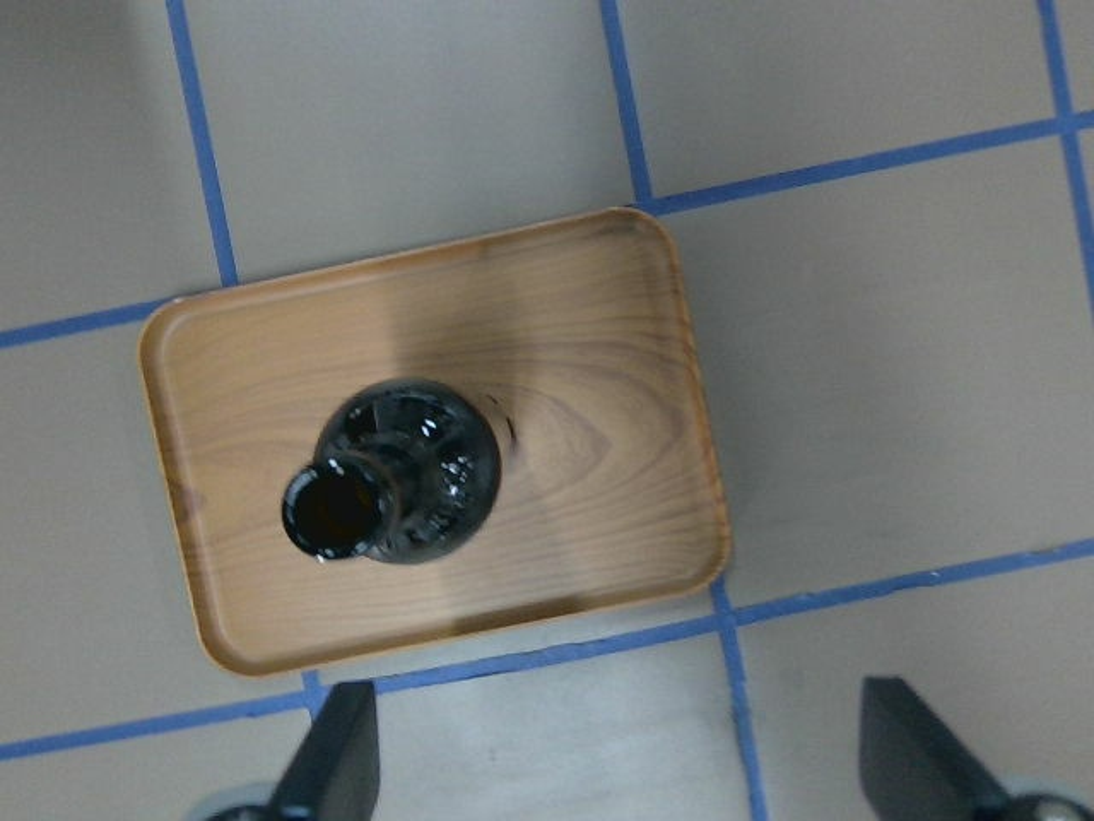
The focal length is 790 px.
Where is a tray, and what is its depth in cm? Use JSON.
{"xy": [552, 317], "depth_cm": 45.3}
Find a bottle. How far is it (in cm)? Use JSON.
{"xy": [347, 512], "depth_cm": 23.4}
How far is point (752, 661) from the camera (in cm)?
46.1
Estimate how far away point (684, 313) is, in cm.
44.7
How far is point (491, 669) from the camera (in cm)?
46.3
